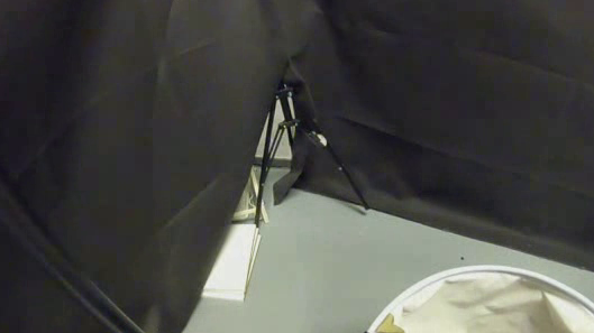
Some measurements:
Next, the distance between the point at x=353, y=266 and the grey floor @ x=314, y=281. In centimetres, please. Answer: 10.1
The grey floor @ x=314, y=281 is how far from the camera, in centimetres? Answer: 78.9
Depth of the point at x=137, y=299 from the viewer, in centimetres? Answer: 70.8
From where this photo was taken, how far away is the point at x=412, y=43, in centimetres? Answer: 79.5
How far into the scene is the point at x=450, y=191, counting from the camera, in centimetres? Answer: 94.2
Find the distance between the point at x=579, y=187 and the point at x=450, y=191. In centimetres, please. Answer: 37.3
